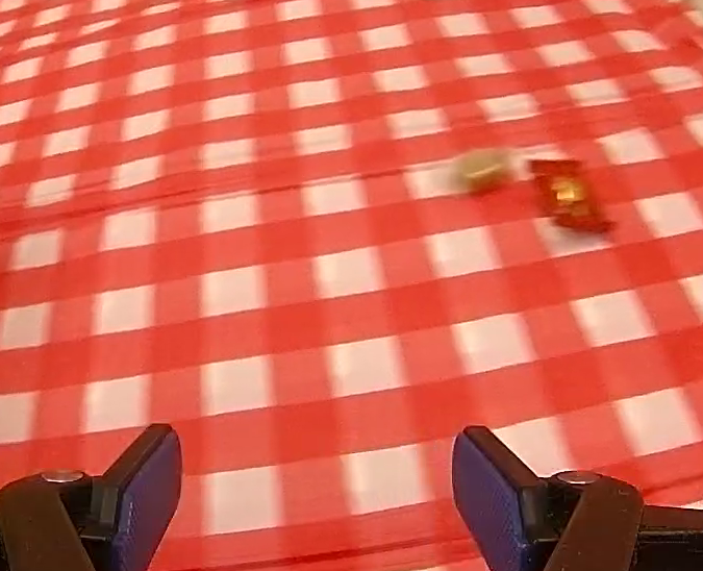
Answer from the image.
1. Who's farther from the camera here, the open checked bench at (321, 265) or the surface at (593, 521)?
The open checked bench at (321, 265).
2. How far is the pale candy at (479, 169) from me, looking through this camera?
15.6 in.
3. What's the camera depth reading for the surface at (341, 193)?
16.1 in.
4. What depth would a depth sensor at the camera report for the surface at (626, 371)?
12.3 in.
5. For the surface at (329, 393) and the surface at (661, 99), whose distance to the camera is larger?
The surface at (661, 99).
